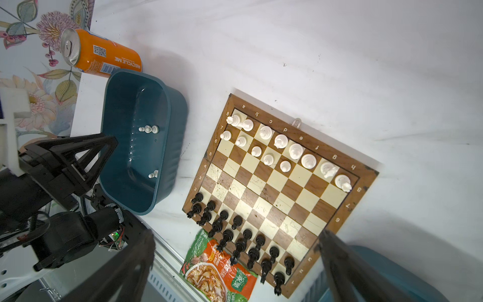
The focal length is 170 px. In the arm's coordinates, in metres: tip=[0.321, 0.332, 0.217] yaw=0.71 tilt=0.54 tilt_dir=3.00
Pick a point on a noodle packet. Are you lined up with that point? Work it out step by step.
Noodle packet: at (225, 282)
Where the gripper would land: (277, 168)
Offset right in the image ≈ -0.095 m
Offset up in the image ≈ -0.216 m
Image right, in the arm's axes = (cos(yaw), sin(yaw)) = (cos(0.71), sin(0.71)) = (0.758, 0.652)
Image up, in the arm's axes = (-sin(yaw), cos(yaw)) = (-0.652, 0.758)
Move = offset right · image right + offset up · image up = -0.095 · (0.758, 0.652) + (-0.216) · (-0.652, 0.758) = (0.069, -0.226) m
Target = tip + move = (0.321, 0.332) + (0.069, -0.226) = (0.390, 0.106) m
Distance to move = √(0.069² + (-0.226)²) = 0.236 m
Lined up (within 0.02 m)? 0.236 ≥ 0.02, so no
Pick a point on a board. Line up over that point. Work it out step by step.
Board: at (292, 203)
Where the gripper would land: (277, 168)
Offset right in the image ≈ 0.024 m
Offset up in the image ≈ -0.051 m
Image right, in the arm's axes = (cos(yaw), sin(yaw)) = (cos(0.71), sin(0.71)) = (0.758, 0.652)
Image up, in the arm's axes = (-sin(yaw), cos(yaw)) = (-0.652, 0.758)
Move = offset right · image right + offset up · image up = 0.024 · (0.758, 0.652) + (-0.051) · (-0.652, 0.758) = (0.051, -0.023) m
Target = tip + move = (0.321, 0.332) + (0.051, -0.023) = (0.372, 0.309) m
Distance to move = √(0.051² + (-0.023)²) = 0.056 m
Lined up to begin with (within 0.02 m)? 0.056 ≥ 0.02, so no
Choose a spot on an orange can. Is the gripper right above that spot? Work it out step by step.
Orange can: at (91, 52)
Where the gripper would land: (277, 168)
Offset right in the image ≈ -0.291 m
Offset up in the image ≈ 0.175 m
Image right, in the arm's axes = (cos(yaw), sin(yaw)) = (cos(0.71), sin(0.71)) = (0.758, 0.652)
Image up, in the arm's axes = (-sin(yaw), cos(yaw)) = (-0.652, 0.758)
Move = offset right · image right + offset up · image up = -0.291 · (0.758, 0.652) + 0.175 · (-0.652, 0.758) = (-0.335, -0.057) m
Target = tip + move = (0.321, 0.332) + (-0.335, -0.057) = (-0.014, 0.275) m
Distance to move = √((-0.335)² + (-0.057)²) = 0.340 m
Lined up (within 0.02 m)? 0.340 ≥ 0.02, so no
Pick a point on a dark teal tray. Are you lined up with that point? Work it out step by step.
Dark teal tray: at (141, 102)
Where the gripper would land: (277, 168)
Offset right in the image ≈ -0.299 m
Offset up in the image ≈ 0.114 m
Image right, in the arm's axes = (cos(yaw), sin(yaw)) = (cos(0.71), sin(0.71)) = (0.758, 0.652)
Image up, in the arm's axes = (-sin(yaw), cos(yaw)) = (-0.652, 0.758)
Move = offset right · image right + offset up · image up = -0.299 · (0.758, 0.652) + 0.114 · (-0.652, 0.758) = (-0.301, -0.109) m
Target = tip + move = (0.321, 0.332) + (-0.301, -0.109) = (0.020, 0.223) m
Distance to move = √((-0.301)² + (-0.109)²) = 0.320 m
Lined up (within 0.02 m)? 0.320 ≥ 0.02, so no
